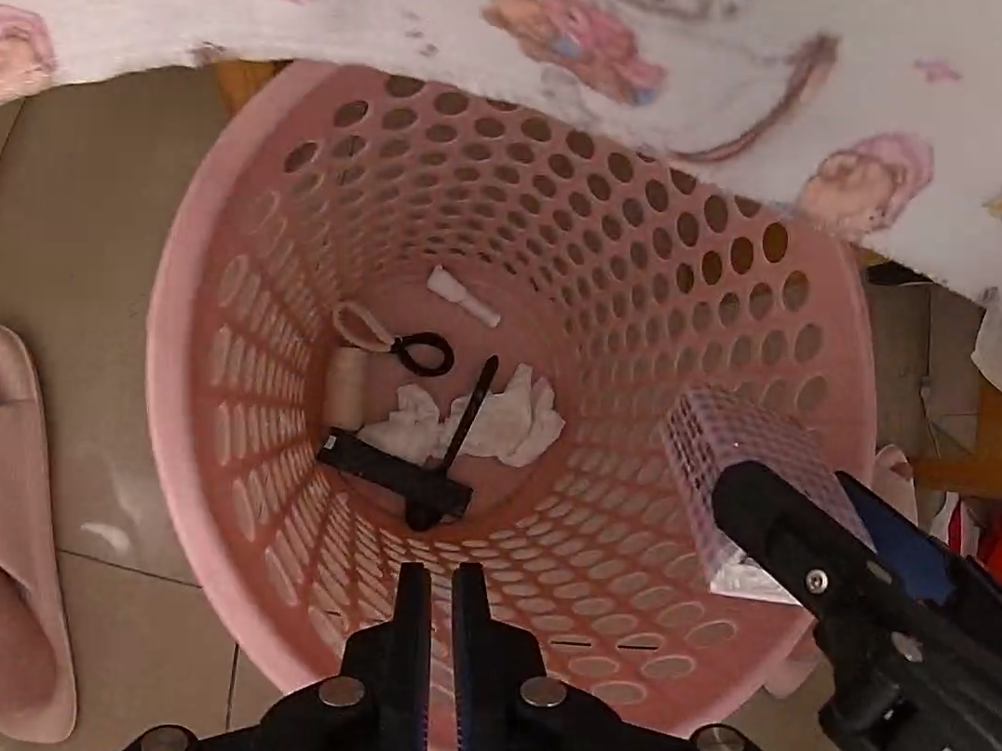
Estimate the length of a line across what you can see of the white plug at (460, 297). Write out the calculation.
Real span ~ 5.2 cm
Endpoints: (430, 273), (495, 326)
Apparent span = sqrt((495 - 430)**2 + (326 - 273)**2) = 84 px
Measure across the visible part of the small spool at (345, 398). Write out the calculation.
Real span ~ 4.7 cm
Endpoints: (341, 427), (353, 348)
Apparent span = sqrt((353 - 341)**2 + (427 - 348)**2) = 80 px
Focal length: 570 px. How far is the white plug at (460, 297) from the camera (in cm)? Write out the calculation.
Distance = focal length * real span / apparent span = 570 * 5.2 / 84 = 35.3 cm
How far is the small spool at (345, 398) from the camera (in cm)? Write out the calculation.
Distance = focal length * real span / apparent span = 570 * 4.7 / 80 = 33.5 cm
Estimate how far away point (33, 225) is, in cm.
28.5
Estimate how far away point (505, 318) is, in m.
0.352
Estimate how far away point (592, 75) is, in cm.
6.0
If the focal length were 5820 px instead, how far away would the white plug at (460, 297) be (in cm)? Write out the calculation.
Distance = focal length * real span / apparent span = 5820 * 5.2 / 84 = 360.3 cm
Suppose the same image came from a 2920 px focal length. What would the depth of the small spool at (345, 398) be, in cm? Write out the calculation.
Distance = focal length * real span / apparent span = 2920 * 4.7 / 80 = 171.6 cm
